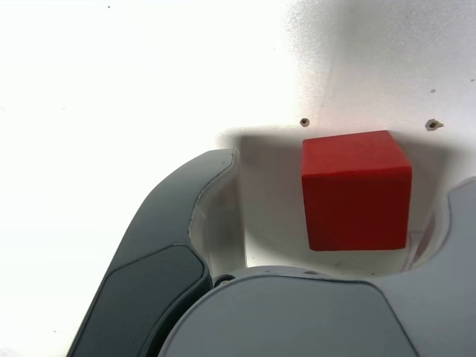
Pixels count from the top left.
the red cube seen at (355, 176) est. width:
3.9 cm.
